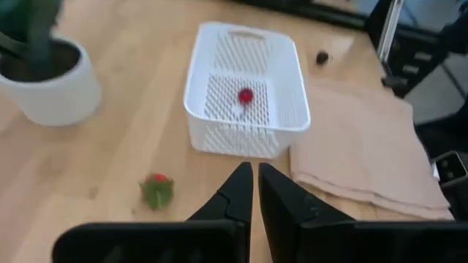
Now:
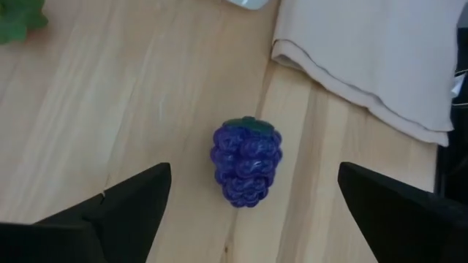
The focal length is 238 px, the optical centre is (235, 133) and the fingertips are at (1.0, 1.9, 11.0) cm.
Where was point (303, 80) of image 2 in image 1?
[319, 193]
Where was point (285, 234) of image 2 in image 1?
out of view
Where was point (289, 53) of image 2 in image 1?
[303, 179]
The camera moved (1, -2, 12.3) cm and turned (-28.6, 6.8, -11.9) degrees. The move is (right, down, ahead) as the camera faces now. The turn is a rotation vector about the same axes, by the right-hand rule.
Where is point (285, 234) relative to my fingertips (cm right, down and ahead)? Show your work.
In image 1: out of view, so can't triangulate
Depth by eye ≈ 19.7 cm
Right of the camera = (x - centre x) × depth / focal length = (285 - 235) × 19.7 / 238 = 4.1 cm
Down from the camera = (y - centre y) × depth / focal length = (234 - 133) × 19.7 / 238 = 8.4 cm
Offset = (right, down, depth) - fingertips = (4.1, 8.4, 19.7) - (1.0, 1.9, 11.0) = (3.1, 6.5, 8.7) cm
Is that point where the fingertips would close? no
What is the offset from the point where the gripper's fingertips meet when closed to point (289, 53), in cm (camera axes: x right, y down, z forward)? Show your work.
In image 1: (303, 179)
Lens distortion: small
Corrected for the turn = (303, 179) rotated by (28.6, -6.8, 11.9) degrees = (276, 69)
Parallax in y = 69 - 53 = 16 px
Pixels from centre = 69 - 133 = -64 px
Depth = (focal length × move down - pixels from centre × move ahead) / parallax = (238 × (-2) - (-64) × 12.3) / 16 = (-476 - (-787.2)) / 16 = 311.2 / 16 = 19.4 cm
Right of the camera = (x - centre x) × depth / focal length = (289 - 235) × 19.4 / 238 = 4.4 cm
Down from the camera = (y - centre y) × depth / focal length = (53 - 133) × 19.4 / 238 = -6.5 cm
Offset = (right, down, depth) - fingertips = (4.4, -6.5, 19.4) - (1.0, 1.9, 11.0) = (3.4, -8.4, 8.4) cm
Is that point where the fingertips would close? no
